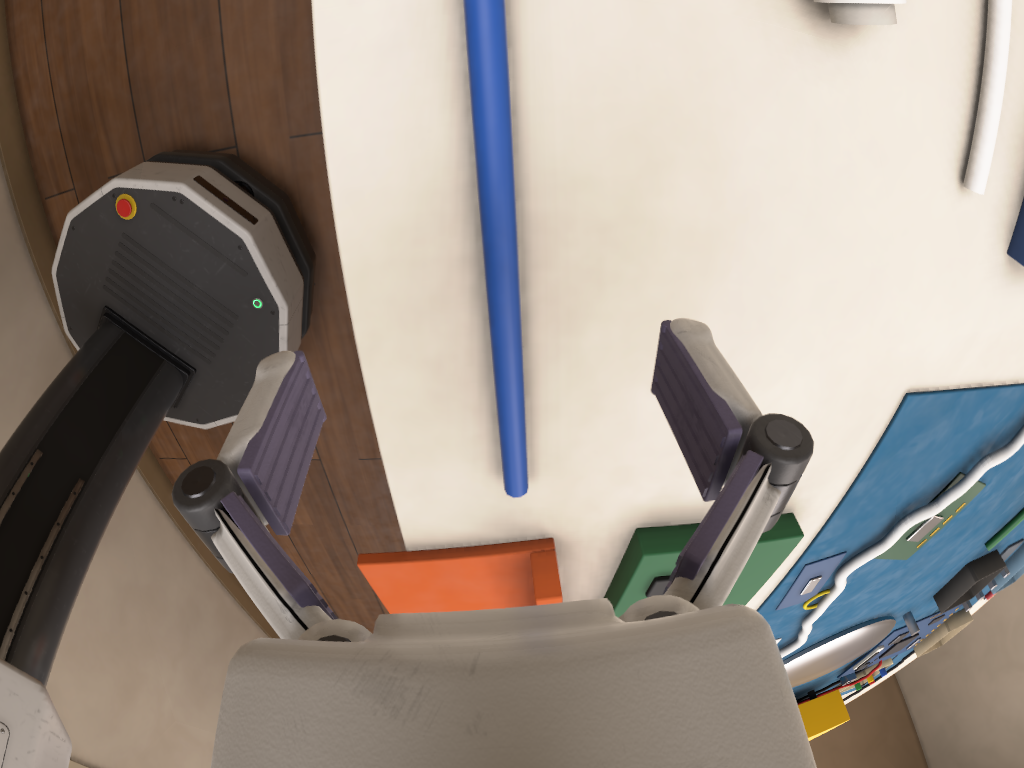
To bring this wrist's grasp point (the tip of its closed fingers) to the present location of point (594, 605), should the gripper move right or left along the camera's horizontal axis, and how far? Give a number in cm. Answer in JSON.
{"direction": "right", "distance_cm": 1.8}

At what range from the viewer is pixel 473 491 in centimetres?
33.6

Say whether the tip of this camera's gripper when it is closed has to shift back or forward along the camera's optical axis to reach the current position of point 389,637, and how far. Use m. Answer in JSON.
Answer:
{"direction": "back", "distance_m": 0.079}

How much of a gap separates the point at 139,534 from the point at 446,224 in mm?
1618

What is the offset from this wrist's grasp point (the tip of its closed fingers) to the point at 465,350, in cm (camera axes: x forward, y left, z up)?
(12.7, 1.7, 1.3)

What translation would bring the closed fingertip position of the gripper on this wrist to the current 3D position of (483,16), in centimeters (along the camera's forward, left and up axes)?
(1.3, 0.3, 13.1)

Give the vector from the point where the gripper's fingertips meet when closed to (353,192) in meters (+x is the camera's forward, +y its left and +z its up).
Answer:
(0.068, 0.063, 0.081)

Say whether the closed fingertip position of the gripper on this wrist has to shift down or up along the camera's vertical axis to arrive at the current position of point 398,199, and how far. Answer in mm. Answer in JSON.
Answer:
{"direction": "up", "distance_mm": 78}

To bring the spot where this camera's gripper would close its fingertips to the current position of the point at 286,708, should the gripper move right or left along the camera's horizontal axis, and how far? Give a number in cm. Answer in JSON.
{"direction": "left", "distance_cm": 1.8}

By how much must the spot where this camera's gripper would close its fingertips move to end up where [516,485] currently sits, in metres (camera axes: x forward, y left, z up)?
(0.176, -0.010, -0.069)

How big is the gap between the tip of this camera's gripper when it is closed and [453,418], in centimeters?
16.1

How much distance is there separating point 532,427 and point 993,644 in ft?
12.460

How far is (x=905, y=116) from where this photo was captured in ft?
0.598

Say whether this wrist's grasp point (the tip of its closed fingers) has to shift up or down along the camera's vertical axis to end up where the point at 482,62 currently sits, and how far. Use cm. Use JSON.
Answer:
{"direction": "up", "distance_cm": 11.7}

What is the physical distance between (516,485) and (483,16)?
25.8 cm

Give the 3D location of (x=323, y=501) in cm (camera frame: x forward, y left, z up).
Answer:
(150.8, 61.1, -38.1)

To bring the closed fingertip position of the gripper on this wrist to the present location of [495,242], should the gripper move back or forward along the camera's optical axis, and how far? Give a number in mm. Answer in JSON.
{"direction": "forward", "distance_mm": 74}

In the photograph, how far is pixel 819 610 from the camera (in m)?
0.544

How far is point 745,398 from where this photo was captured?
0.103 meters

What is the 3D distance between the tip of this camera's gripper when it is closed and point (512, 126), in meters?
0.119
